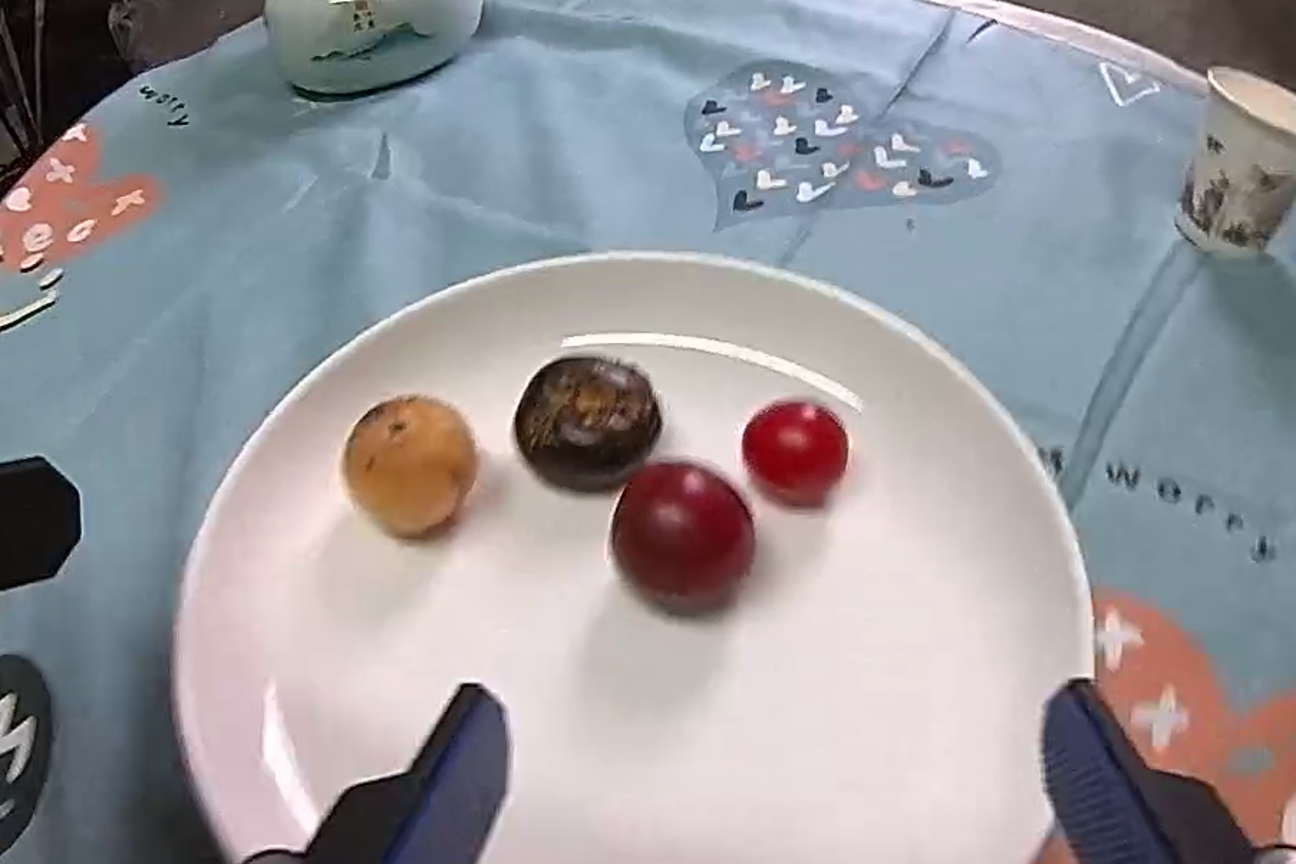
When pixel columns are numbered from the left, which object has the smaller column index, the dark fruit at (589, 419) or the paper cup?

The dark fruit.

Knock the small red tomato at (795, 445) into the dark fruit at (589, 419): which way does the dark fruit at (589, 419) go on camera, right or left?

Left.

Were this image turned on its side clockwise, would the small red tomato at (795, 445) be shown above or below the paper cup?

Above.

